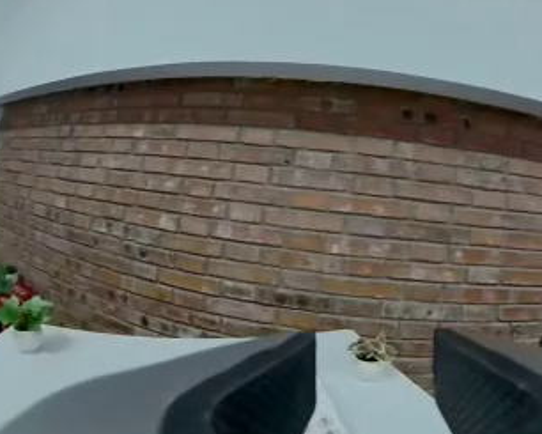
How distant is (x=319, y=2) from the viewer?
0.619 m

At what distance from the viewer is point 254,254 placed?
80.6cm

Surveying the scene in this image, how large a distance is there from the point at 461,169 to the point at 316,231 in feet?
1.512

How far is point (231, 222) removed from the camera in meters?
0.832

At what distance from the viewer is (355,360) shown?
431 millimetres

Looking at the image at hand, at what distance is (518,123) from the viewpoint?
1.804 ft

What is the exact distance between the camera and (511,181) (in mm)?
562

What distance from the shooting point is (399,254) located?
67.1 centimetres

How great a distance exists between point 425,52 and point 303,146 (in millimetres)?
426

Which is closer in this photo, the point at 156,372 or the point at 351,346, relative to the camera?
the point at 156,372

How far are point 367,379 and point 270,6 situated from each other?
944 mm

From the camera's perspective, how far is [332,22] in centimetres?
60.6

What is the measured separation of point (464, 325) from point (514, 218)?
0.358m

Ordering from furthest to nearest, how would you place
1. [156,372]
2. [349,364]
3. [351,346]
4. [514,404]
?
1. [349,364]
2. [351,346]
3. [156,372]
4. [514,404]

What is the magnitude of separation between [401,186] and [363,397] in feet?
1.750

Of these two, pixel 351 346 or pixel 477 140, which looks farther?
pixel 477 140

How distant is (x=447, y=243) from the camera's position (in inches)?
24.70

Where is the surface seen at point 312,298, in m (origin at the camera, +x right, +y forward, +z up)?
(0.109, 0.748, -0.232)

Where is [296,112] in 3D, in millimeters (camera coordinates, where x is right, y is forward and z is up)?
(64, 774, 311)

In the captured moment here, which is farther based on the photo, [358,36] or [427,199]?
[427,199]

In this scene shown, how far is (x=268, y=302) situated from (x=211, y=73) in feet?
2.296

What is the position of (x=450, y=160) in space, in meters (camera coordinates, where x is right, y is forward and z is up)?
(0.497, 0.626, 0.164)

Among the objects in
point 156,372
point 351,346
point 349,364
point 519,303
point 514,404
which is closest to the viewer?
point 514,404
